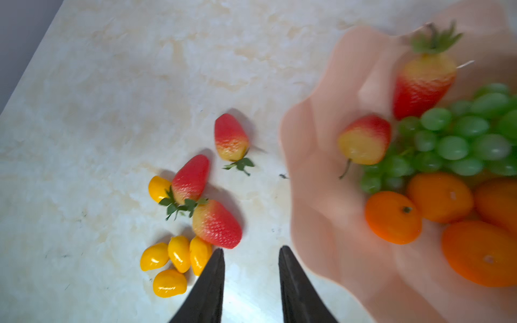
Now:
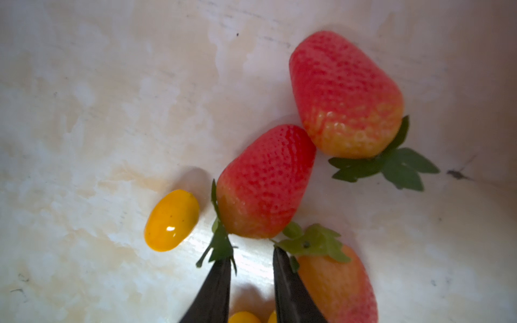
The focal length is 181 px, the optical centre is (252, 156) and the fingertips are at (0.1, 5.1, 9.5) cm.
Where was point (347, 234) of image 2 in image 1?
[236, 202]
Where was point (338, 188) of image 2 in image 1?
[233, 178]
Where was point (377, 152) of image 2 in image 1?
[236, 158]
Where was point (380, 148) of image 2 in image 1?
[237, 157]
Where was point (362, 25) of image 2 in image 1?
[248, 111]
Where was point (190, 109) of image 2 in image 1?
[178, 139]
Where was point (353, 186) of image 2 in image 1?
[240, 178]
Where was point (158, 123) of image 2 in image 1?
[164, 143]
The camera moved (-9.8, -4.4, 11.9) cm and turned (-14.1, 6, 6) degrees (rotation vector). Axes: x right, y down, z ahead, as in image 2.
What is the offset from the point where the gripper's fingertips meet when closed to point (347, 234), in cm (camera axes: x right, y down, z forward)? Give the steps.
In image 1: (236, 202)
Lens distortion: small
Corrected for the turn = (236, 202) rotated by (14.1, -6, -6) degrees = (220, 159)
Parallax in x = 220 - 347 = -127 px
Pixels from centre = 220 - 252 = -32 px
Depth = (focal length * move right - pixels from centre * move ahead) / parallax = (181 * (-9.8) - (-32) * 11.9) / (-127) = (-1773.8 - (-380.8)) / (-127) = -1393 / (-127) = 11.0 cm
Right of the camera: about 5.9 cm
Down from the camera: about 4.4 cm
Offset = (right, down, depth) - fingertips = (5.9, 4.4, 11.0) - (0.1, 5.1, 9.5) = (5.8, -0.7, 1.5) cm
Between the fingers? no
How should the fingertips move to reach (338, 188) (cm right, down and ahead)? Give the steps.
In image 1: (233, 178)
Lens distortion: small
Corrected for the turn = (233, 178) rotated by (14.1, -6, -6) degrees = (214, 136)
Parallax in x = 214 - 338 = -124 px
Pixels from centre = 214 - 252 = -38 px
Depth = (focal length * move right - pixels from centre * move ahead) / parallax = (181 * (-9.8) - (-38) * 11.9) / (-124) = (-1773.8 - (-452.2)) / (-124) = -1321.6 / (-124) = 10.7 cm
Right of the camera: about 5.0 cm
Down from the camera: about 1.7 cm
Offset = (right, down, depth) - fingertips = (5.0, 1.7, 10.7) - (0.1, 5.1, 9.5) = (4.9, -3.4, 1.2) cm
Between the fingers? no
